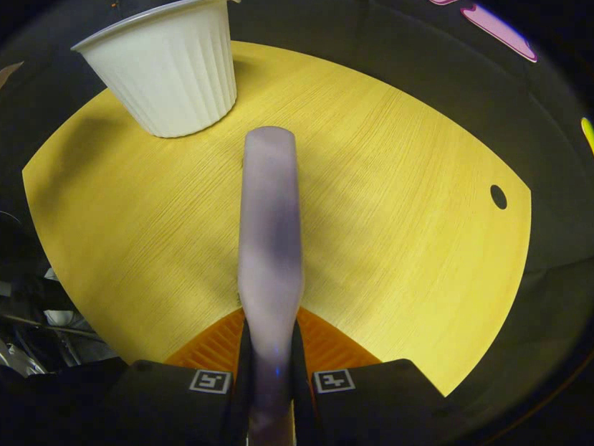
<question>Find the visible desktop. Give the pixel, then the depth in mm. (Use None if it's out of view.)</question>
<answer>x=393, y=244, 211 millimeters</answer>
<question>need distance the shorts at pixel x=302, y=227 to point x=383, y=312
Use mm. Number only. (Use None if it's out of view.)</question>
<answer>None</answer>
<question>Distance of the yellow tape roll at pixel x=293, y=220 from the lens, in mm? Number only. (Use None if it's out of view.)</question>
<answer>None</answer>
